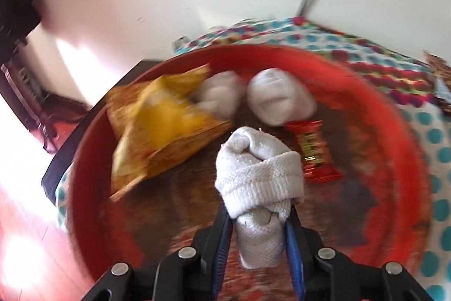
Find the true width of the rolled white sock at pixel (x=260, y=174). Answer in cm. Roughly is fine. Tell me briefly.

4 cm

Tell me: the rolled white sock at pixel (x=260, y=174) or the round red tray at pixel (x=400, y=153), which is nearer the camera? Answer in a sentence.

That's the rolled white sock.

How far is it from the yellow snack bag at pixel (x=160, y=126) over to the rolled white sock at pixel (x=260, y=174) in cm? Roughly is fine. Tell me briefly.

Roughly 10 cm.

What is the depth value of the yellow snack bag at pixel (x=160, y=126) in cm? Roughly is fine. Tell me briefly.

17 cm from the camera.

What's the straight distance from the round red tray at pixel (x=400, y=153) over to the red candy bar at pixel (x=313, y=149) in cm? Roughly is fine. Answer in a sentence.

My estimate is 9 cm.

